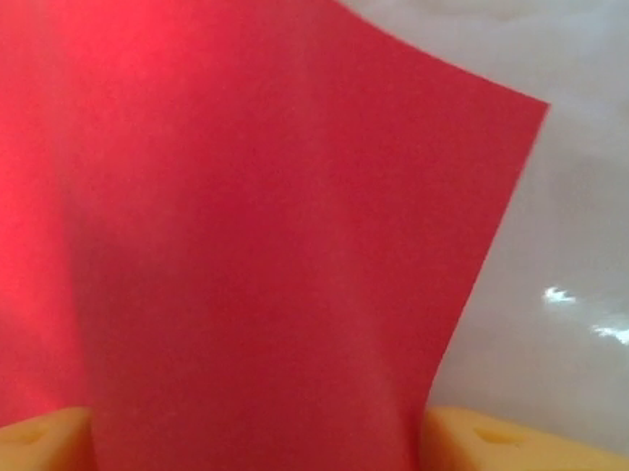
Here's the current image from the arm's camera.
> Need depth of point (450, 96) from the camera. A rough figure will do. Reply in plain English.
Roughly 9 centimetres.
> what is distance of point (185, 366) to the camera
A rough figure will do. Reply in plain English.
9 centimetres or so.
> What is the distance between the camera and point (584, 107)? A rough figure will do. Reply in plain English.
Roughly 9 centimetres.
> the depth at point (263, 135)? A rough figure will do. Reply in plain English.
Looks like 9 centimetres.
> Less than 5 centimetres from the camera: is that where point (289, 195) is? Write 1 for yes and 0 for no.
0
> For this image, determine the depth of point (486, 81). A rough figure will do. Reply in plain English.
Maybe 9 centimetres.
